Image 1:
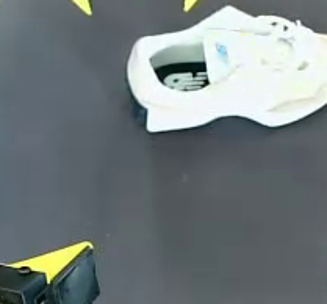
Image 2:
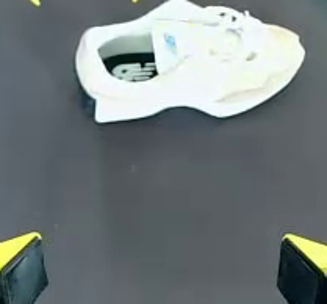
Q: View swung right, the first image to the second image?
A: yes
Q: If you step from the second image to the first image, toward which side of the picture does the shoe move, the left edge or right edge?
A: right edge
